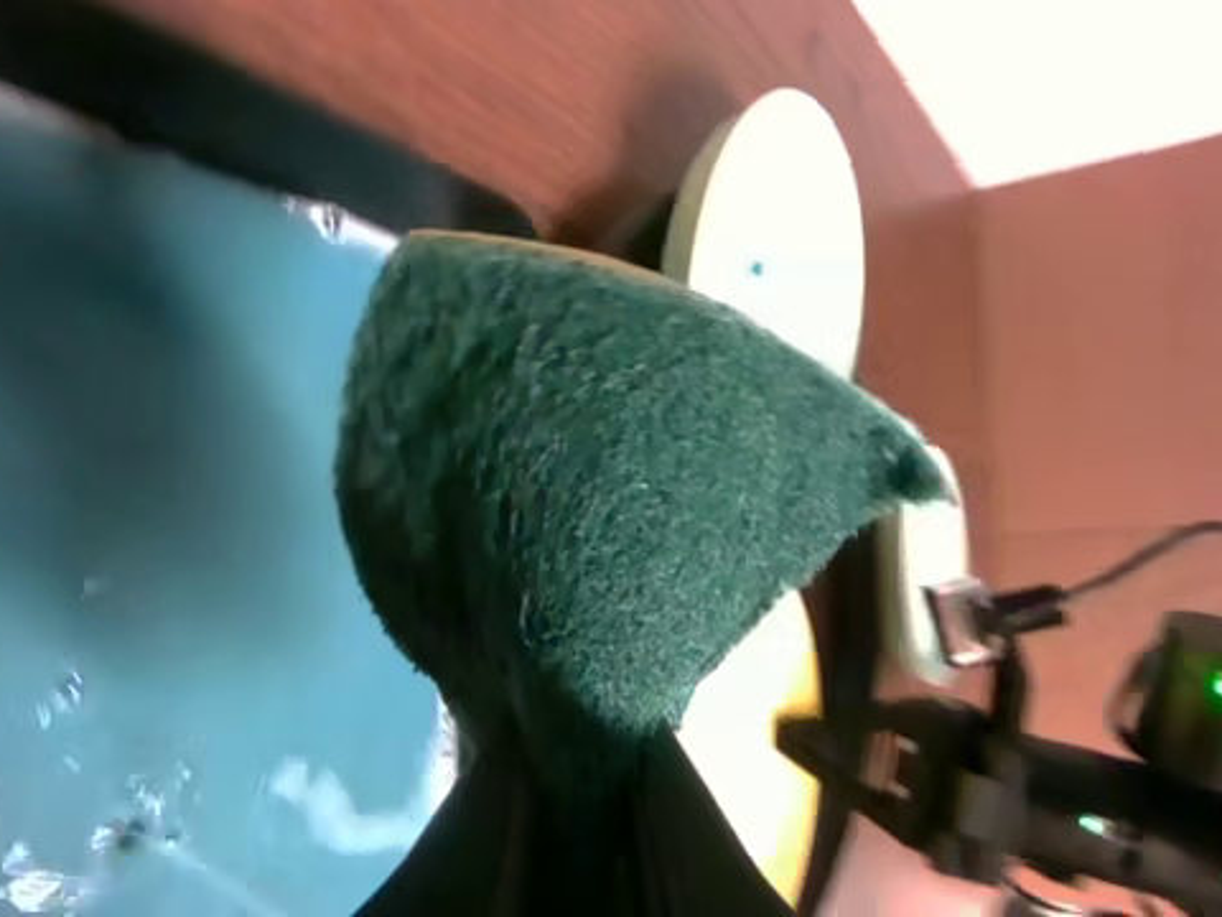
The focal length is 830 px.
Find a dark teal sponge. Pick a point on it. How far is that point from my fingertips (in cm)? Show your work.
Where the fingertips would meet: pixel (571, 753), depth: about 9.5 cm
Dark teal sponge: pixel (614, 467), depth: about 8.5 cm
Ahead = object depth - fingertip depth = 8.5 - 9.5 = -1.0 cm
Right of the fingertips: about 0.5 cm
Down from the fingertips: about -3.3 cm
Distance = sqrt(ahead^2 + right^2 + down^2) = sqrt((-1.0)^2 + 0.5^2 + (-3.3)^2) = 3.5 cm
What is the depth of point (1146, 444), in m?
0.872
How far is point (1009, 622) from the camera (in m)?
0.391
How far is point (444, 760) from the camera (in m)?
0.234
